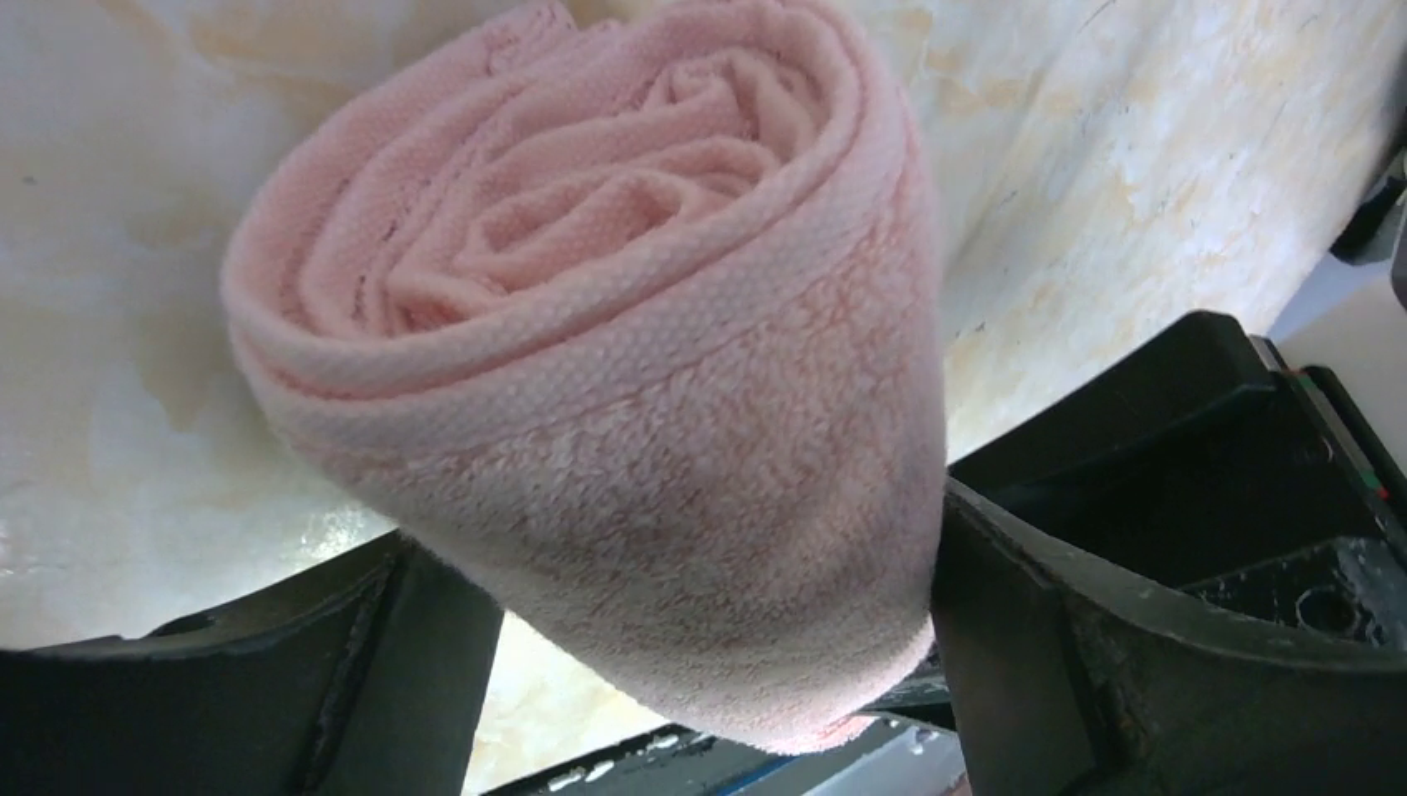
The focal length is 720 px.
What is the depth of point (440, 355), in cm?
6.7
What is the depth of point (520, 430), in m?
0.068
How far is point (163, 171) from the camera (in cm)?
9.3
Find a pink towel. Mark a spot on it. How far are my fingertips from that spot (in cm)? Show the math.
Where the fingertips would meet: pixel (715, 491), depth ≈ 14.9 cm
Pink towel: pixel (583, 269), depth ≈ 6.8 cm
Ahead = object depth - fingertip depth = 6.8 - 14.9 = -8.1 cm
Right of the fingertips ≈ -1.3 cm
Down from the fingertips ≈ -3.1 cm
Distance = √(ahead² + right² + down²) = √((-8.1)² + (-1.3)² + (-3.1)²) = 8.8 cm
